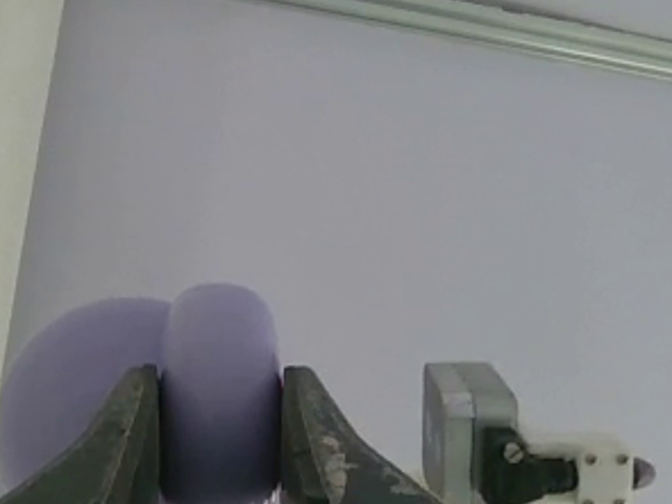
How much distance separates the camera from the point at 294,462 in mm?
111

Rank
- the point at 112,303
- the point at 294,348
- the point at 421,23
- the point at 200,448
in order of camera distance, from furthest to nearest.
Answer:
the point at 421,23 → the point at 294,348 → the point at 112,303 → the point at 200,448

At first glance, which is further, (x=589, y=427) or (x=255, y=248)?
(x=589, y=427)

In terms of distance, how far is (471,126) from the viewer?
0.91 metres

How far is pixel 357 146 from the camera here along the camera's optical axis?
0.88m

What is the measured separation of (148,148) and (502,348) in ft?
1.29

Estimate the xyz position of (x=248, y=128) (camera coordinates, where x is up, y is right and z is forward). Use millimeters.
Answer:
(119, -86, 856)

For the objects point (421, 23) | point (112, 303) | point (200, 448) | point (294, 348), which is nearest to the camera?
point (200, 448)

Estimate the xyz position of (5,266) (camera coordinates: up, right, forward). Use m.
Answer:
(-0.011, -0.247, 0.641)

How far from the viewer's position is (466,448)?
0.891 ft

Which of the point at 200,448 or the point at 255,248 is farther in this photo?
the point at 255,248

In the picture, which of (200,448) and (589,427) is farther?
(589,427)

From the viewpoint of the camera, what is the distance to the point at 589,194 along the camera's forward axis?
0.93 metres

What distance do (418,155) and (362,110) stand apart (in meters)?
0.07

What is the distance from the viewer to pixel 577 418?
0.90 m

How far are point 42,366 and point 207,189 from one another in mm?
697

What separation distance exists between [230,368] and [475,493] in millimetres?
157

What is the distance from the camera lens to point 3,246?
61.5 centimetres

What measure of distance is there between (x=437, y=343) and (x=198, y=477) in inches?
29.44

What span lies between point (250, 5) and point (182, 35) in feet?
0.24

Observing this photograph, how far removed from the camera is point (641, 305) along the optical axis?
92.8 centimetres

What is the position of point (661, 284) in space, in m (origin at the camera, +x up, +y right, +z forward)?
(-0.034, 0.326, 0.935)

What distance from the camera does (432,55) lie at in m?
0.91
